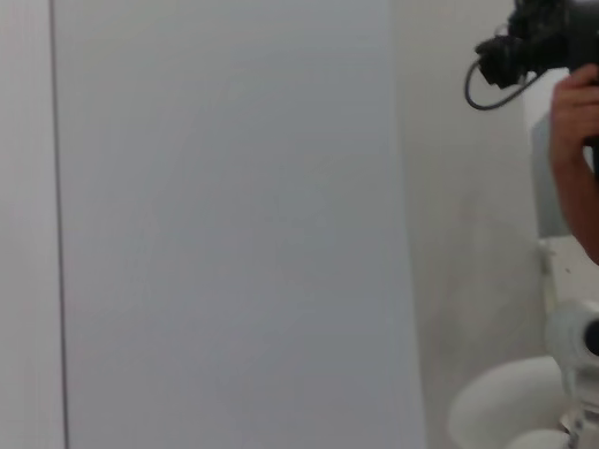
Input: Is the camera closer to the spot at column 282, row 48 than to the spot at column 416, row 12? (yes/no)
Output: yes
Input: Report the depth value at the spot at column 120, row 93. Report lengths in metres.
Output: 0.745 m
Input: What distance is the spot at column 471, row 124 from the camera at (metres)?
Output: 1.293 m
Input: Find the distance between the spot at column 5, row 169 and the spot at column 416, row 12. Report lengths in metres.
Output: 0.880 m
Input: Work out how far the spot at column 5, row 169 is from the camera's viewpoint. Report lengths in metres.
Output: 0.651 m
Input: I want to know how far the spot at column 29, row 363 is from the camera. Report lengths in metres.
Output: 0.664 m
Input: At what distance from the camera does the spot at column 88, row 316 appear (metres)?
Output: 0.732 m
